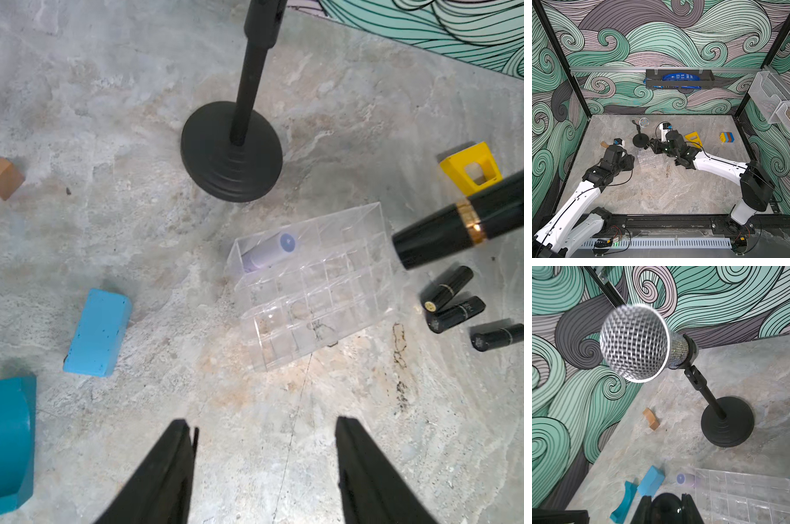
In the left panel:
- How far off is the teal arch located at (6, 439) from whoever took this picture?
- About 8.0 inches.
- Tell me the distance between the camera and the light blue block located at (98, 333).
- Roughly 8.5 inches from the viewpoint.
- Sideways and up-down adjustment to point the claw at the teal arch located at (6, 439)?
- Slide 7.0 inches to the left and 4.0 inches down.
